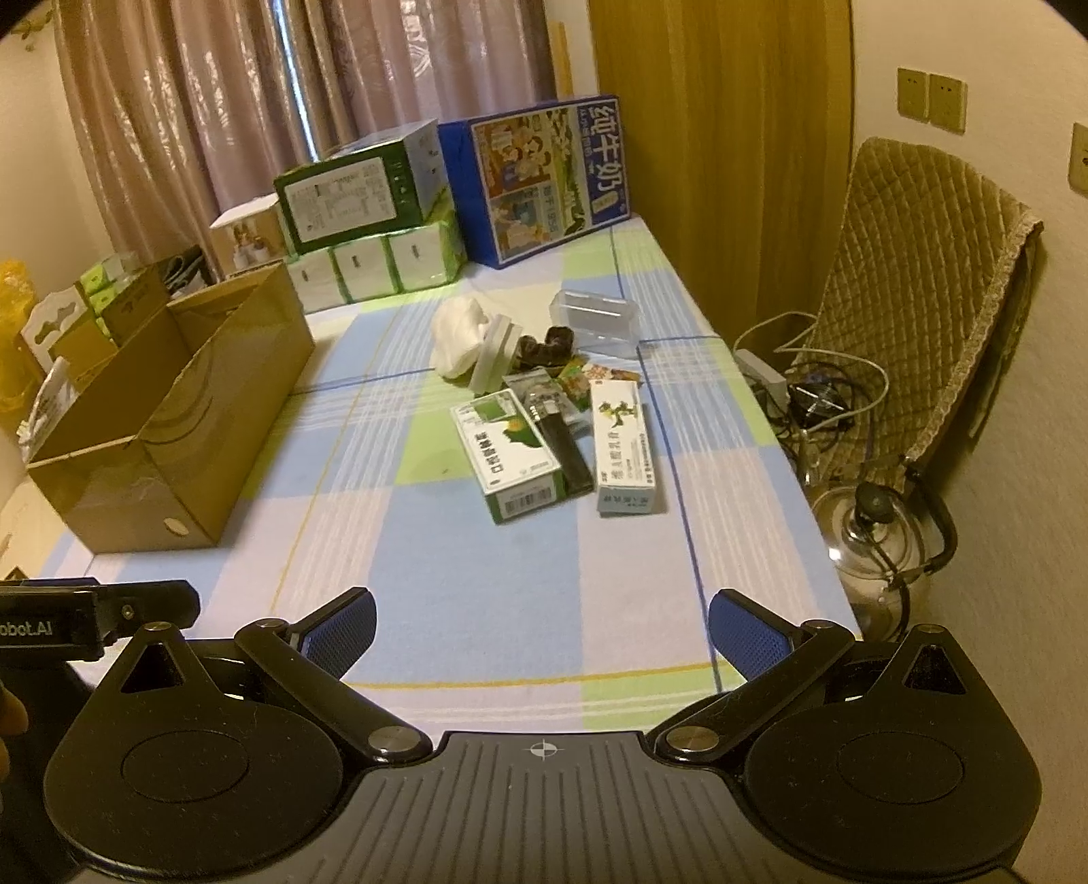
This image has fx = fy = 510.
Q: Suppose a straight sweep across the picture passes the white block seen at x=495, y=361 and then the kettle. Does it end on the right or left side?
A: Right
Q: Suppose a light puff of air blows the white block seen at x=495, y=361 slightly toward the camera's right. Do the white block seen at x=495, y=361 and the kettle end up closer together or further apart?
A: Closer together
